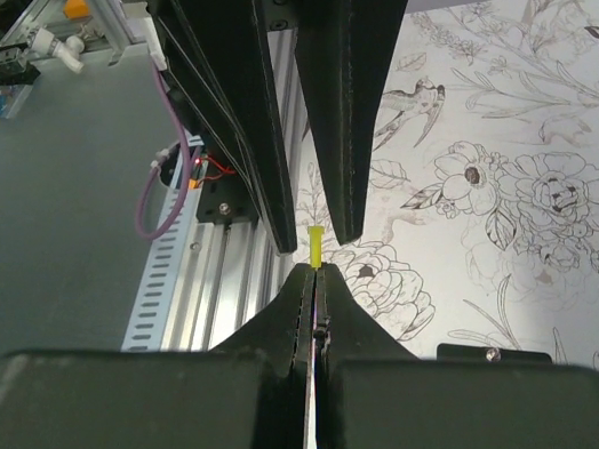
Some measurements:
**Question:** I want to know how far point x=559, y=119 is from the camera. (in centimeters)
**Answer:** 47.2

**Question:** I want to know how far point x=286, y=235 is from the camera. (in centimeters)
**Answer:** 13.5

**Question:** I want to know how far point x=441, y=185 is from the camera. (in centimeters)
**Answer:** 45.8

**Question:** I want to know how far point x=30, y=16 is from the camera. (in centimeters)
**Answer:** 95.1

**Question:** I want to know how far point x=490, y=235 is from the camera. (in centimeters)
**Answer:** 41.0

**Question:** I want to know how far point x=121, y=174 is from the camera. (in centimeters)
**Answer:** 58.0

